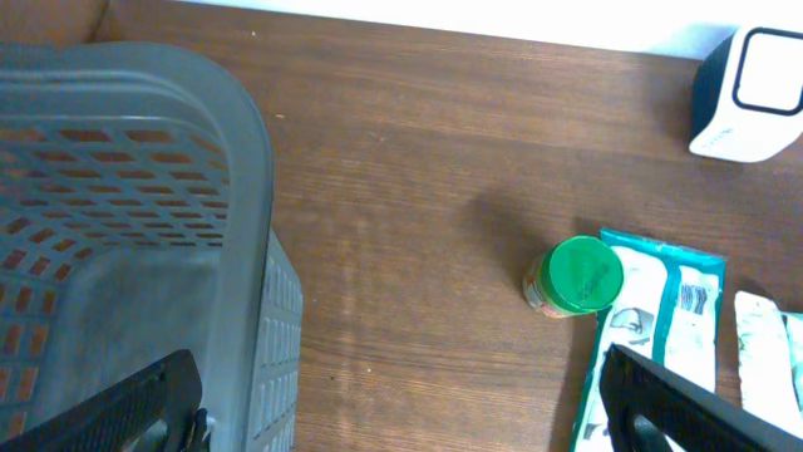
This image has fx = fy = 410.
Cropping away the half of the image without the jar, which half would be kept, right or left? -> right
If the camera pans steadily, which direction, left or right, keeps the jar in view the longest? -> right
